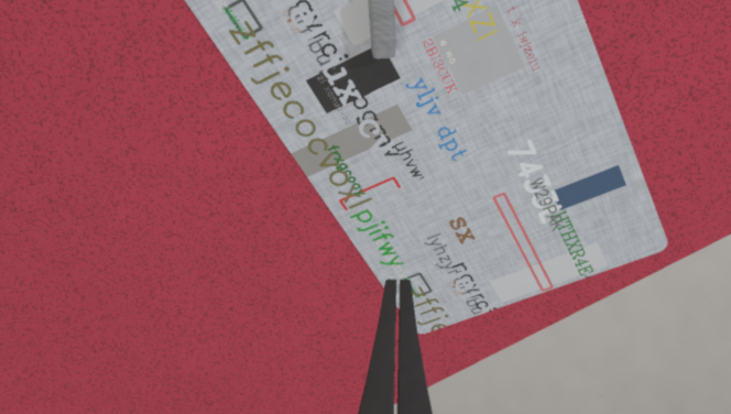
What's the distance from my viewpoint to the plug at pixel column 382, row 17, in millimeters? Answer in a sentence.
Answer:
Seen from the camera, the plug at pixel column 382, row 17 lies at a depth of 384 millimeters.
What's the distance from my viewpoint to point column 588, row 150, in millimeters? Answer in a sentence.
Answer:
Seen from the camera, point column 588, row 150 lies at a depth of 436 millimeters.
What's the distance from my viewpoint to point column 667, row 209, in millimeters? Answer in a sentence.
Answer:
Seen from the camera, point column 667, row 209 lies at a depth of 459 millimeters.
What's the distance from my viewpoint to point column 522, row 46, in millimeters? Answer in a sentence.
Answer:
Seen from the camera, point column 522, row 46 lies at a depth of 400 millimeters.
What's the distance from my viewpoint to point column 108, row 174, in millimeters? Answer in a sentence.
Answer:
Seen from the camera, point column 108, row 174 lies at a depth of 473 millimeters.
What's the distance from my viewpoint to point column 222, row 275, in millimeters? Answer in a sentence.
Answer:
Seen from the camera, point column 222, row 275 lies at a depth of 519 millimeters.
